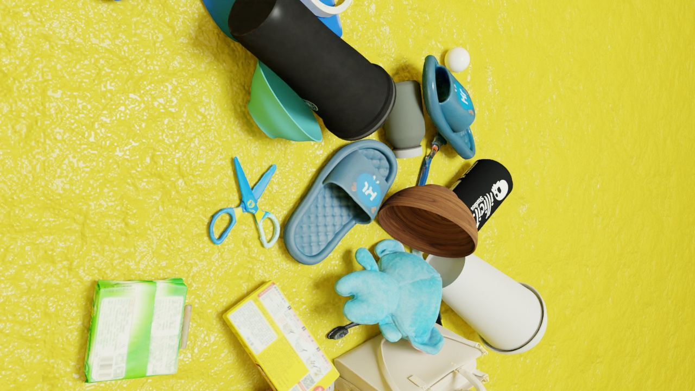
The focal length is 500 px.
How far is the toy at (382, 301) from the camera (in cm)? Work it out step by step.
Edge pixels: (390, 238), (390, 342)
True size across the line of sight ≈ 14.6 cm
Size in the image = 342 − 238 = 104 px
Depth = focal length × true size ÷ size in the image = 500 × 14.6 ÷ 104 = 70.2 cm
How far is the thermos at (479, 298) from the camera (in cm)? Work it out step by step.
Edge pixels: (428, 255), (523, 352)
True size across the line of sight ≈ 22.5 cm
Size in the image = √((523 − 428)² + (352 − 255)²) = 136 px
Depth = focal length × true size ÷ size in the image = 500 × 22.5 ÷ 136 = 82.7 cm
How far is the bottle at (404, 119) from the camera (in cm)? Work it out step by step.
Edge pixels: (398, 82), (408, 157)
True size across the line of sight ≈ 11.2 cm
Size in the image = √((408 − 398)² + (157 − 82)²) = 76 px
Depth = focal length × true size ÷ size in the image = 500 × 11.2 ÷ 76 = 73.7 cm
